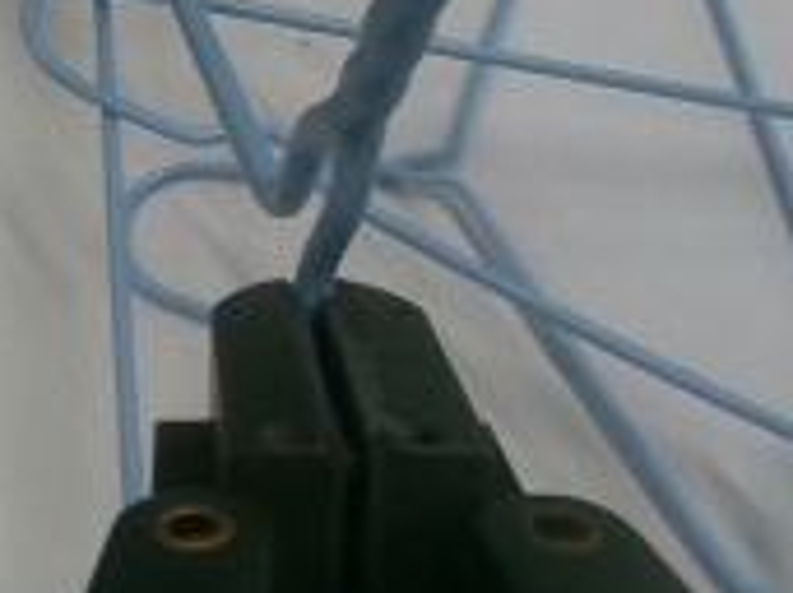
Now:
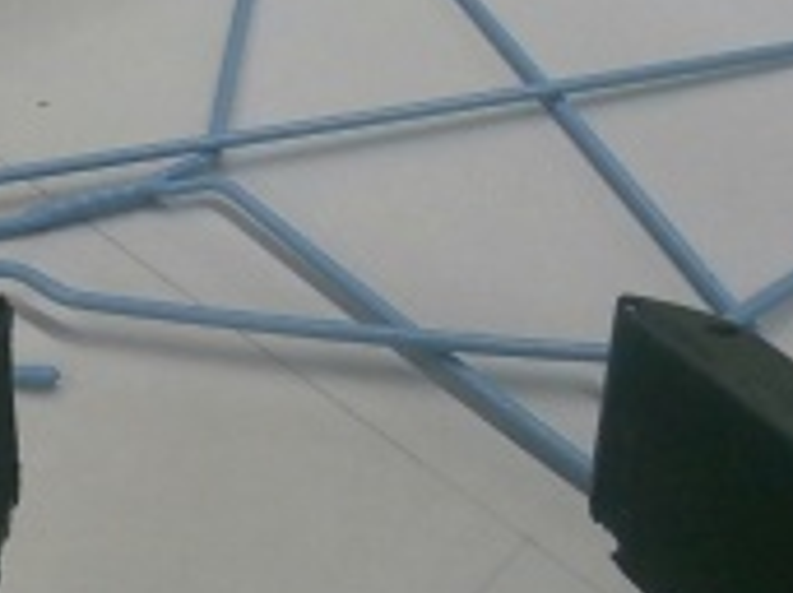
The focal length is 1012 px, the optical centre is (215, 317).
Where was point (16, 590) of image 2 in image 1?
hidden
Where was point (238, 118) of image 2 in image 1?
[482, 114]
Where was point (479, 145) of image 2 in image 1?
[698, 202]
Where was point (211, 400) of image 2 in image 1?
hidden
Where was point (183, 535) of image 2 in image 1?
hidden
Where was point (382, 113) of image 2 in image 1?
[617, 143]
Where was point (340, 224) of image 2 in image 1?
[551, 250]
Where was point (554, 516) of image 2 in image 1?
hidden
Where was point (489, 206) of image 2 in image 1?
[690, 269]
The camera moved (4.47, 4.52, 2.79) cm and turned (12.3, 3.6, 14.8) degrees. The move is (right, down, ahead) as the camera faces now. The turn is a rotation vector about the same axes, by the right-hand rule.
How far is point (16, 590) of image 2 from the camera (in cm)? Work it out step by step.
In image 1: hidden, so can't triangulate
Depth by eye ≈ 20.2 cm
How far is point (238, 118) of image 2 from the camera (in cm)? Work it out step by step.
In image 1: (482, 114)
Lens distortion: small
With the camera's turn undone = (482, 114) rotated by (-12.3, -3.6, -14.8) degrees = (379, 282)
Disparity in y = 282 − 118 = 164 px
Pixels from centre = 282 − 317 = -35 px
Depth = (focal length × move down − pixels from centre × move ahead) / disparity = (1012 × 4.52 − (-35) × 2.79) / 164 = (4574.24 − (-97.65)) / 164 = 4671.89 / 164 = 28.5 cm
